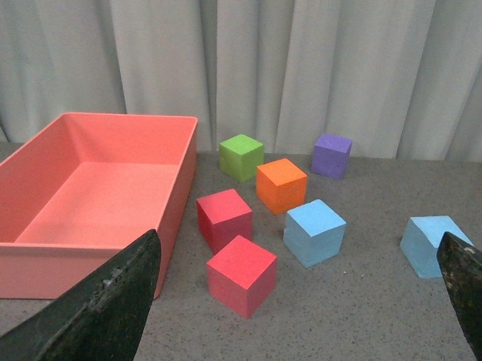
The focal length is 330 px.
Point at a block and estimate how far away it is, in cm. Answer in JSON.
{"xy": [241, 272], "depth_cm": 37.0}
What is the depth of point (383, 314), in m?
0.402
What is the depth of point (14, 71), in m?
0.633
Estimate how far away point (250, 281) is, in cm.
36.1
